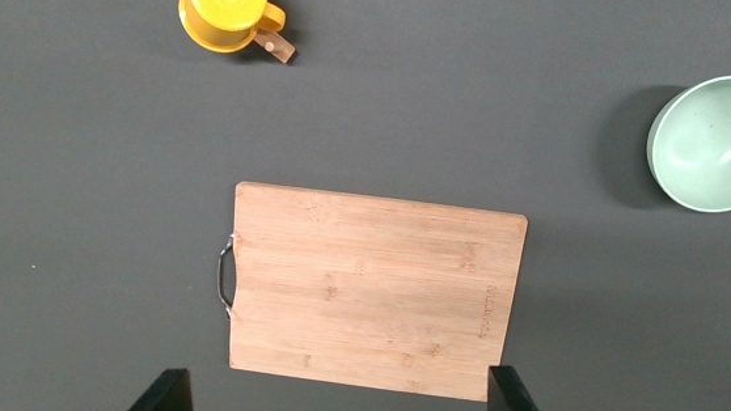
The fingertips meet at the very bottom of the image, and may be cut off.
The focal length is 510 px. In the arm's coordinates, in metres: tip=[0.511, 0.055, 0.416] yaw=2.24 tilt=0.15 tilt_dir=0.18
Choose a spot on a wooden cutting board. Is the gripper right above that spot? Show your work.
Wooden cutting board: pixel (364, 291)
Going straight down, the gripper lands at: (391, 179)
Offset right in the picture ≈ -0.032 m
Offset up in the picture ≈ -0.132 m
Picture right, in the arm's axes = (cos(yaw), sin(yaw)) = (cos(2.24), sin(2.24)) = (-0.620, 0.784)
Picture up, in the arm's axes = (-sin(yaw), cos(yaw)) = (-0.784, -0.620)
Move = offset right * picture right + offset up * picture up = -0.032 * (-0.620, 0.784) + (-0.132) * (-0.784, -0.620) = (0.123, 0.057) m
Target = tip + move = (0.511, 0.055) + (0.123, 0.057) = (0.634, 0.112) m
Distance to move = sqrt(0.123^2 + 0.057^2) = 0.136 m
Lined up (within 0.02 m)? 0.136 >= 0.02, so no
